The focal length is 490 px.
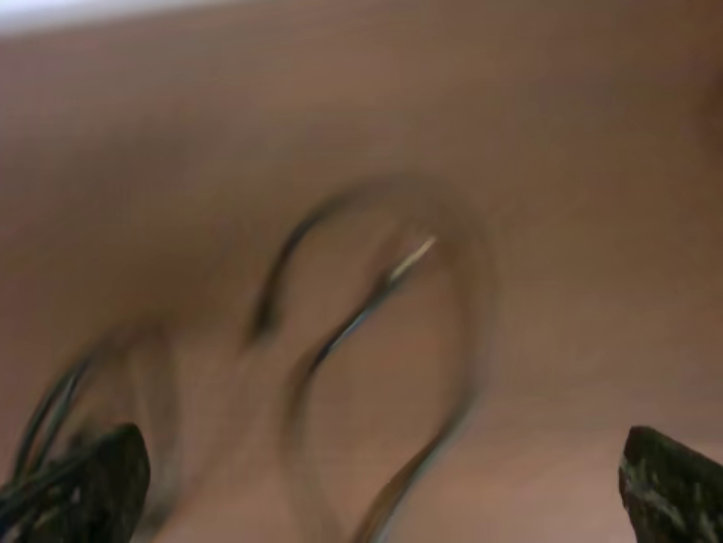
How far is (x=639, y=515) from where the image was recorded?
8.6 centimetres

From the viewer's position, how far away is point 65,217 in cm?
41.8

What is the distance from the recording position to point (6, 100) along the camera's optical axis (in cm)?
47.7

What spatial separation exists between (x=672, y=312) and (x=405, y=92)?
0.862 ft

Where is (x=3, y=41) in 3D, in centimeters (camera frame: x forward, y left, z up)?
(50.6, 36.0, 23.1)

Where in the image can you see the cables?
(360,309)

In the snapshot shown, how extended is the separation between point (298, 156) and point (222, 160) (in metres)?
0.066

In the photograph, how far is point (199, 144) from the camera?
42.3 centimetres

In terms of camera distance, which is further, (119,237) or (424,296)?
(119,237)

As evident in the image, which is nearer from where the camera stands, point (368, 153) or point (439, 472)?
point (439, 472)

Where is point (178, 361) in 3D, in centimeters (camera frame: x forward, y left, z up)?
(35.7, 13.1, -6.4)

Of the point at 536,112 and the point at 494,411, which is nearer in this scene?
the point at 494,411

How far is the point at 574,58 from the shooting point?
394mm

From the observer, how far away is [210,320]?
0.364 m

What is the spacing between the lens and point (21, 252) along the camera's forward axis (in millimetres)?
413

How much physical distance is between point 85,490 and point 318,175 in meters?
0.333

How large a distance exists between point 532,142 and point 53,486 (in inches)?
14.68

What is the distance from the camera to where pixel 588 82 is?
1.259 ft
